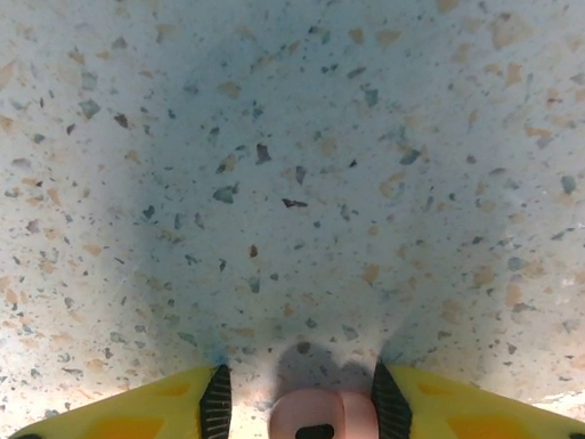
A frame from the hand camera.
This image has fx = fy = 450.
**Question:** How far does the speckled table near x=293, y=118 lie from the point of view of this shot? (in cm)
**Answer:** 7.2 cm

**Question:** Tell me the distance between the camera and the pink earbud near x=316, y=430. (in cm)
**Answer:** 8.1 cm

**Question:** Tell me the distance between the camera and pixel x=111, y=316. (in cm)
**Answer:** 9.0 cm

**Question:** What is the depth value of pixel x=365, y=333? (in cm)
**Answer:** 8.6 cm

